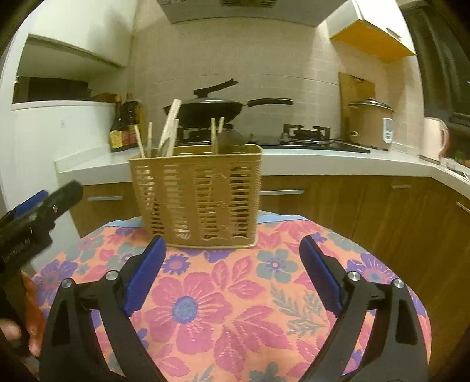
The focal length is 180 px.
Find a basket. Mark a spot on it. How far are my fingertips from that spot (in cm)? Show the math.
Where the fingertips would meet: pixel (235, 241), depth ≈ 12.9 cm
Basket: pixel (197, 197), depth ≈ 23.4 cm
Forward = object depth - fingertip depth = 23.4 - 12.9 = 10.5 cm
Right of the fingertips ≈ -5.0 cm
Down from the fingertips ≈ -2.9 cm
Total distance = sqrt(forward^2 + right^2 + down^2) = sqrt(10.5^2 + (-5.0)^2 + (-2.9)^2) = 12.0 cm
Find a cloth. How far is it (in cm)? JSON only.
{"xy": [223, 308], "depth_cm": 16.9}
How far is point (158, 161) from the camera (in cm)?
21.3
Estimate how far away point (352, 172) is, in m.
0.409
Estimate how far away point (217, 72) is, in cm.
81.7
